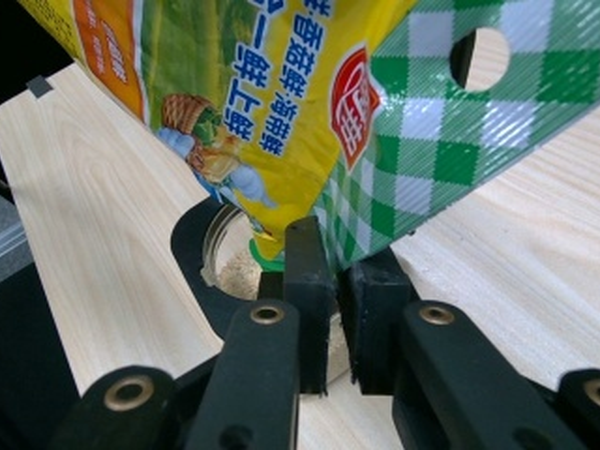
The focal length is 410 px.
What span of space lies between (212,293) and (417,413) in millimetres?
93

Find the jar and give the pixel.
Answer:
(239, 269)

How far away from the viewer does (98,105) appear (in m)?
0.40

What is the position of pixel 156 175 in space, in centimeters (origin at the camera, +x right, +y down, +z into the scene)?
(-11.3, -3.9, 31.9)

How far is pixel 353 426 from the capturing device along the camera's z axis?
0.19 metres

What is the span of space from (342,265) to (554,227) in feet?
0.60

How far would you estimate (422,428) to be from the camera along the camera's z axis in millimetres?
68

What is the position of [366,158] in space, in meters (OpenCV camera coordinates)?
(0.011, -0.011, 0.069)

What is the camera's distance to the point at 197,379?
0.220 ft

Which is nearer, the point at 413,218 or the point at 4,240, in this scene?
the point at 413,218

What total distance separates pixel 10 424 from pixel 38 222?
16.8cm

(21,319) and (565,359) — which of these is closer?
(565,359)

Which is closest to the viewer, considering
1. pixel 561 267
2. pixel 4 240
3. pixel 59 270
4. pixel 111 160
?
pixel 561 267

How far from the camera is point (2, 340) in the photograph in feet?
1.20

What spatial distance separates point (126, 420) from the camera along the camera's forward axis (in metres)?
0.05

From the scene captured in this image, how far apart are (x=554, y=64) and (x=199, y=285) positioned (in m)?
0.13

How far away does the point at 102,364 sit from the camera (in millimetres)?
233

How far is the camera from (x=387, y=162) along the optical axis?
6.3 cm
